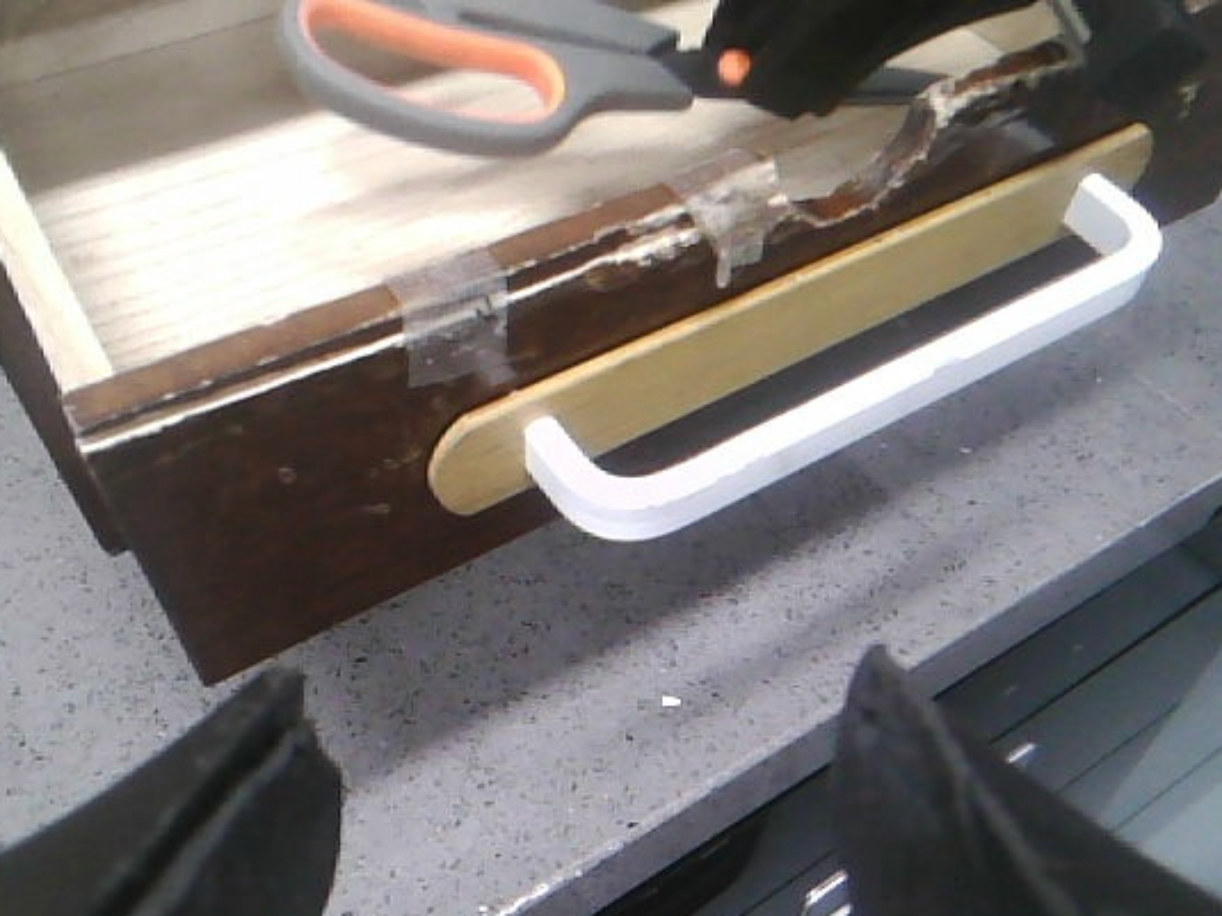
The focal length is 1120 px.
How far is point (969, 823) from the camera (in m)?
0.086
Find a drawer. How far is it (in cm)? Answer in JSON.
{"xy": [227, 286], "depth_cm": 30.2}
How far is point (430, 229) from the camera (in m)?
0.313
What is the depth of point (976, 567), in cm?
38.2
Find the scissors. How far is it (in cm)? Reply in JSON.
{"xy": [592, 58], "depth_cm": 28.2}
